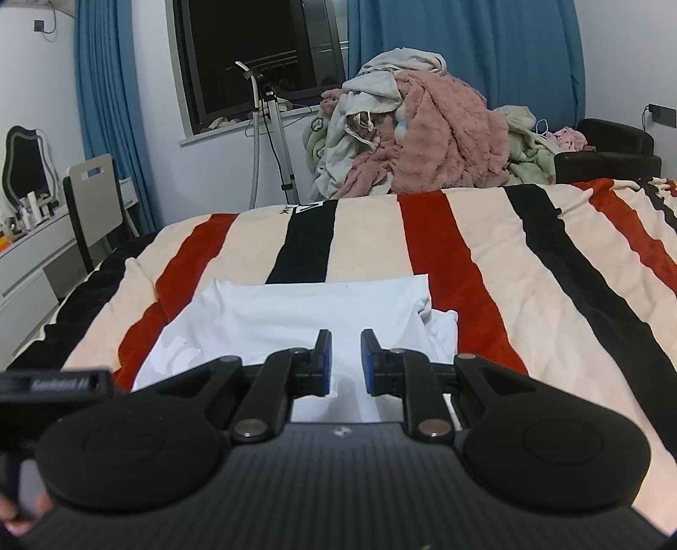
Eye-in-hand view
Depth of the point at [350, 61] minus depth of the chair at [97, 199]? No need to be exact. Say it as you would aloud. One foot.
For this image, determine the depth of the metal stand at [275, 140]. No need to be exact. Say it as you would aloud. Four feet.
Is it the case that the point at [281, 133] is closer to the camera than the white folded garment at [296, 313]? (Y/N) N.
